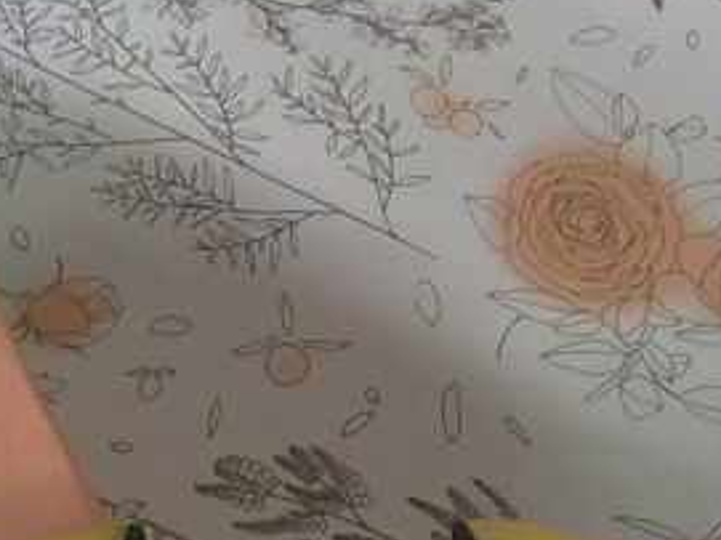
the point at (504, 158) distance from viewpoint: 24.9 cm
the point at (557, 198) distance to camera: 24.5 cm
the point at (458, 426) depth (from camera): 21.6 cm
